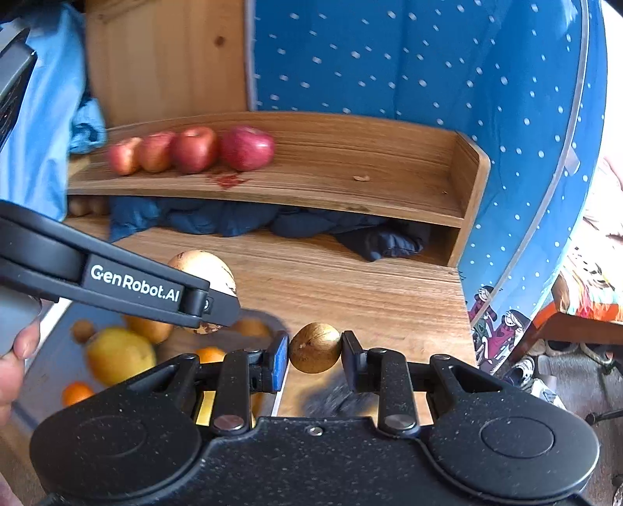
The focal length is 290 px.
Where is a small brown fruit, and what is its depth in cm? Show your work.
Location: (314, 350)
Edges: (315, 322), (315, 373)
Size in pixels = 373 - 322 = 51 px
Physical size ≈ 2.5 cm
Distance from the camera = focal length × physical size / size in pixels = 290 × 2.5 / 51 = 14.2 cm
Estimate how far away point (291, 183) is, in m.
0.326
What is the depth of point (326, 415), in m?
0.196
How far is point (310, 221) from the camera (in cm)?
34.4
